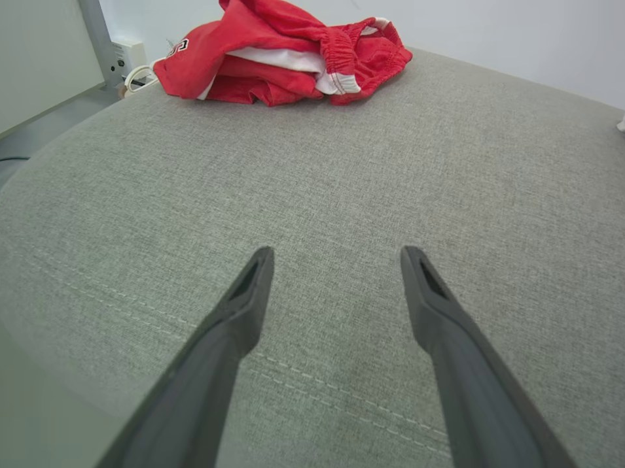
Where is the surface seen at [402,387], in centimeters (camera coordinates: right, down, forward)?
(3.9, 6.8, 14.2)

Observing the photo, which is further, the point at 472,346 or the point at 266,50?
the point at 266,50

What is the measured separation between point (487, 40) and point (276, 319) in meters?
0.593

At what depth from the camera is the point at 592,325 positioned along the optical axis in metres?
0.151

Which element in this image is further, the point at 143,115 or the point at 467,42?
the point at 467,42

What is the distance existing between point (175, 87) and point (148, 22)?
70.9 cm

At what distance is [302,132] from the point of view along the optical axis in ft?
0.750

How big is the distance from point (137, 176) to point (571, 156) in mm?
306

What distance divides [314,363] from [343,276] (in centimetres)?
4.5

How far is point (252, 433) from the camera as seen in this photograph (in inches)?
5.74

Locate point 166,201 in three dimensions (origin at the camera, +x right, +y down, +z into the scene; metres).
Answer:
(-0.086, -0.019, 0.195)

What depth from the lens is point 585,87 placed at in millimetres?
492

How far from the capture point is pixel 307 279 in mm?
169

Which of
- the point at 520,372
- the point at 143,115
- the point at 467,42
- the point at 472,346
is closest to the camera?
the point at 472,346

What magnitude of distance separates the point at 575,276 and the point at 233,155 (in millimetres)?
215

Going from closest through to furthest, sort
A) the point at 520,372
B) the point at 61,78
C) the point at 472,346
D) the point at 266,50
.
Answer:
1. the point at 472,346
2. the point at 520,372
3. the point at 266,50
4. the point at 61,78

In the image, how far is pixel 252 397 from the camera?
145 mm

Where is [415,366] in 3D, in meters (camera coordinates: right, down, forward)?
(0.047, 0.061, 0.146)

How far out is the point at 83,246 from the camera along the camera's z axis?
0.185 m

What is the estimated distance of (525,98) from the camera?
0.296 m

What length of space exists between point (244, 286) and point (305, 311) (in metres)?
0.076

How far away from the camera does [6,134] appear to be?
582 mm

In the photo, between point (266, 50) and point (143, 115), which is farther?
point (143, 115)
